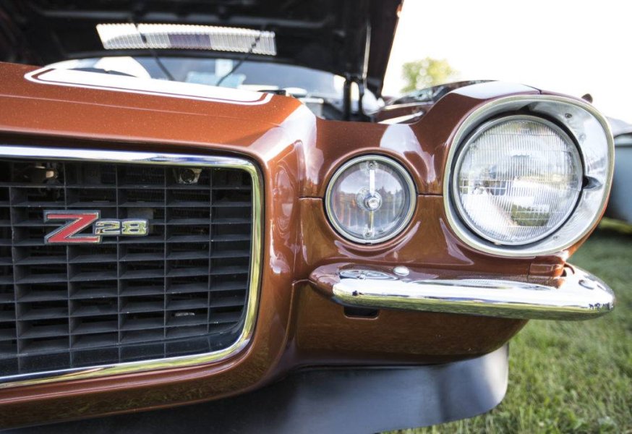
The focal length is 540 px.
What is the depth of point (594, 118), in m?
0.701
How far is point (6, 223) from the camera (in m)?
0.643
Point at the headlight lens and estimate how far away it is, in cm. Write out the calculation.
Position in the image: (516, 179)
Endpoints: (470, 228), (564, 132)
Size in the image = √((564 − 470)² + (228 − 132)²) = 134 px
Physical size ≈ 18.3 cm
Distance = focal length × physical size / size in the image = 540 × 18.3 / 134 = 73.7 cm
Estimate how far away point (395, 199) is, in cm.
74.5
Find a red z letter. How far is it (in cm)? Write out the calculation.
Position in the image: (71, 227)
Endpoints: (44, 220), (97, 218)
Size in the image = √((97 − 44)² + (220 − 218)²) = 53 px
Physical size ≈ 6.5 cm
Distance = focal length × physical size / size in the image = 540 × 6.5 / 53 = 66.2 cm
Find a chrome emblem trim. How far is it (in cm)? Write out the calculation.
Position in the image: (96, 223)
Endpoints: (44, 220), (148, 227)
Size in the image = √((148 − 44)² + (227 − 220)²) = 104 px
Physical size ≈ 12.7 cm
Distance = focal length × physical size / size in the image = 540 × 12.7 / 104 = 65.9 cm
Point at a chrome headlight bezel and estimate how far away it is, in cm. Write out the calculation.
Position in the image: (589, 154)
Endpoints: (459, 238), (605, 119)
Size in the image = √((605 − 459)² + (238 − 119)²) = 188 px
Physical size ≈ 25.1 cm
Distance = focal length × physical size / size in the image = 540 × 25.1 / 188 = 72.1 cm
